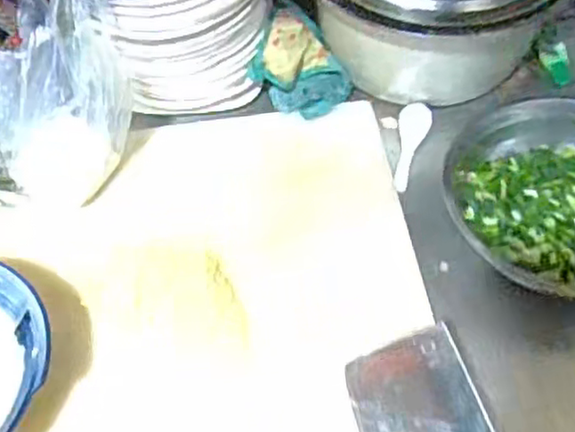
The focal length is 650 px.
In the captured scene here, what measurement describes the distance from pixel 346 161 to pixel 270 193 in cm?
9.9

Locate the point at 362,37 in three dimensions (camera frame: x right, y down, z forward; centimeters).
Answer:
(8.8, -20.9, 77.5)

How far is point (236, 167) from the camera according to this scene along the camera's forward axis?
782mm

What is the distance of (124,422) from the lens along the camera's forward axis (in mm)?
608

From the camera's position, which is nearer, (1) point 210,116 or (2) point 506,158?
(2) point 506,158

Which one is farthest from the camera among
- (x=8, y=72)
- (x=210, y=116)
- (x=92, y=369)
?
(x=210, y=116)

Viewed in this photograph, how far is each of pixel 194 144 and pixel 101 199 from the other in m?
0.135

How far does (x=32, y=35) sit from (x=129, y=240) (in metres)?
0.232

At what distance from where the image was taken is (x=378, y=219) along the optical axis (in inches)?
28.91

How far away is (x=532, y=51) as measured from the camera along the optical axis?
839mm

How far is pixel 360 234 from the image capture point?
72.9 cm

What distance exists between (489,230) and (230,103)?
353 mm

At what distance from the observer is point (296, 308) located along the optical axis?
27.28 inches

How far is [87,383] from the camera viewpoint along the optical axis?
611 mm

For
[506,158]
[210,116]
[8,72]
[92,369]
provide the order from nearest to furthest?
[92,369], [8,72], [506,158], [210,116]

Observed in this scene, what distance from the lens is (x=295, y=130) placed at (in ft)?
2.639

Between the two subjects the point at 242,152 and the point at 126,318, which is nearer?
the point at 126,318

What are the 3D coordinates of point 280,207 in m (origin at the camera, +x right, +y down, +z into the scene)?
(-0.008, -0.010, 0.759)

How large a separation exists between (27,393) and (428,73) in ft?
1.802

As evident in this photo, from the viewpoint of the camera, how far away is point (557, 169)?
2.473 ft

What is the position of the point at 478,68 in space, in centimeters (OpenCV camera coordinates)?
(22.3, -17.2, 77.4)

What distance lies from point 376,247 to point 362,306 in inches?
2.92

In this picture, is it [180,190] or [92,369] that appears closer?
[92,369]
